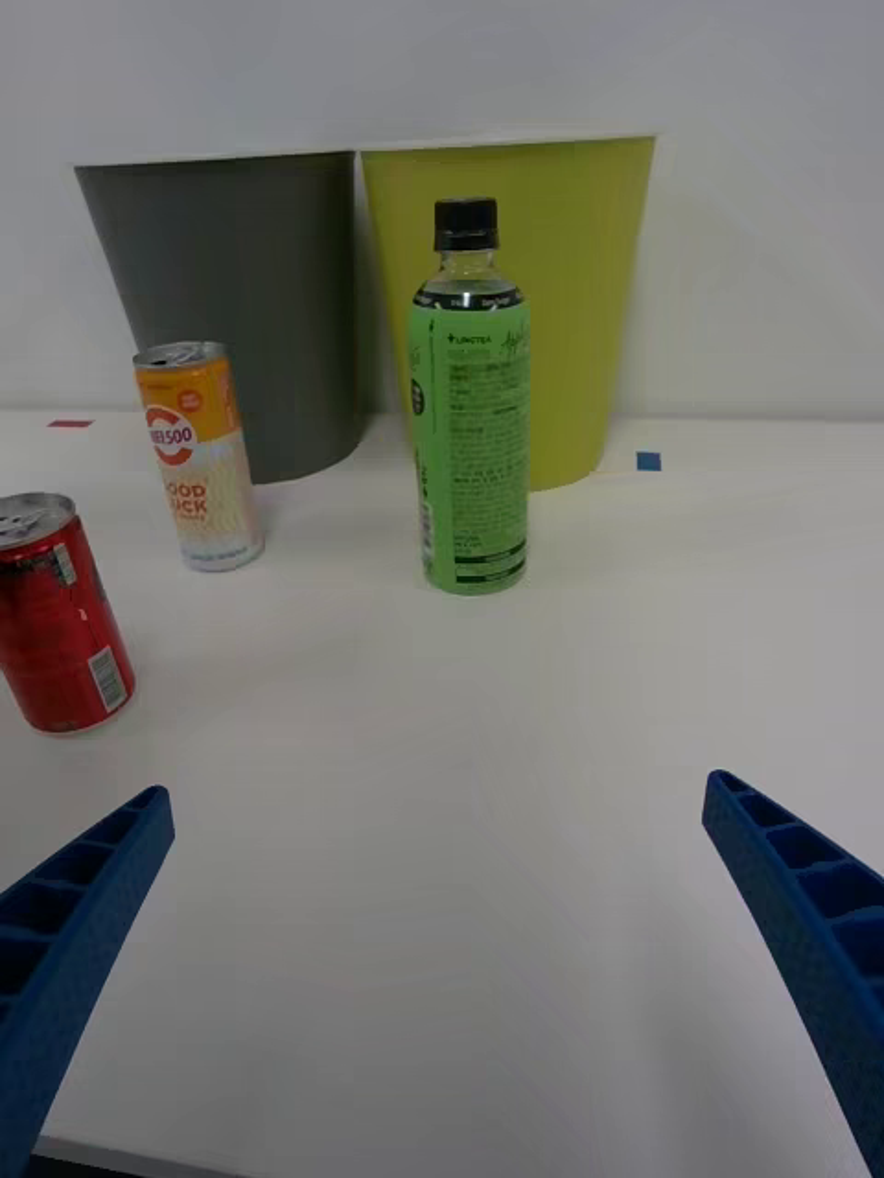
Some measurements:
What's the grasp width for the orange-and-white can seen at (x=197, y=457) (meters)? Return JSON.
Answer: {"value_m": 0.053}
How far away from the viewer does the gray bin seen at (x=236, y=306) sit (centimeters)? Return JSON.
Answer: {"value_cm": 49.6}
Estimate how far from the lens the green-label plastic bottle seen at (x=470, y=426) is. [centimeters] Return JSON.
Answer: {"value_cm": 37.0}
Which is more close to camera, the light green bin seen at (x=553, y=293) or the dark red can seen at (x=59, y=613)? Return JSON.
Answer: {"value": "dark red can"}
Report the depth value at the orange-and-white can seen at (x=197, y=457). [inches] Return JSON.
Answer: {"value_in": 16.6}
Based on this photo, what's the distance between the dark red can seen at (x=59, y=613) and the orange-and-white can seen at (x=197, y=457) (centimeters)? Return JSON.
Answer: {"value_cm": 14.4}
